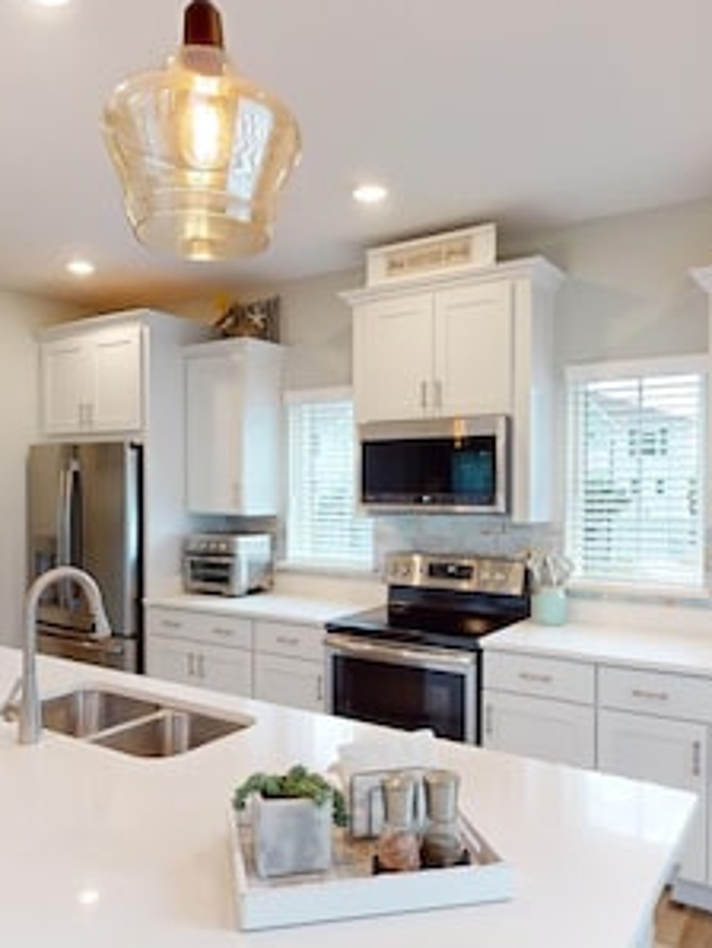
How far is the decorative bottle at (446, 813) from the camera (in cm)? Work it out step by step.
Edges: (443, 769), (443, 868)
Real span ≈ 15.2 cm
Span in pixels = 868 - 769 = 99 px
Focal length ≈ 790 px
Depth = focal length × real span / span in pixels = 790 × 15.2 / 99 = 121.3 cm
